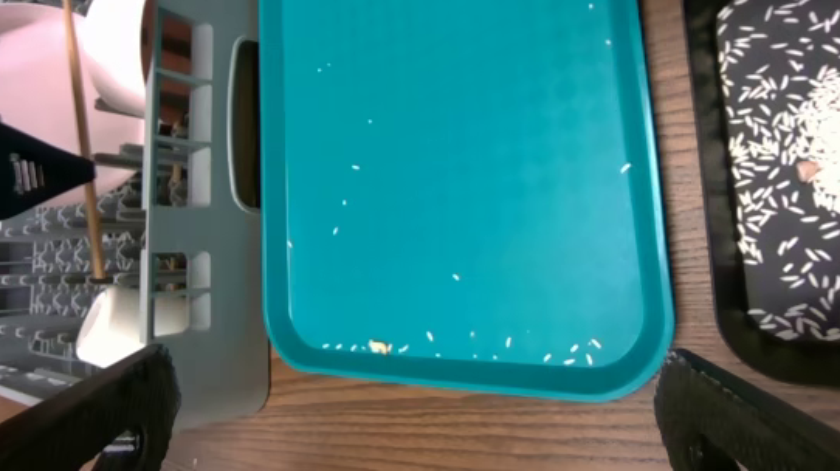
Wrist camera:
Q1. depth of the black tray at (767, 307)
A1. 22.7 cm.

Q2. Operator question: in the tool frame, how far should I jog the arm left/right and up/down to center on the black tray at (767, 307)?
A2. Right 16.0 cm / down 7.2 cm.

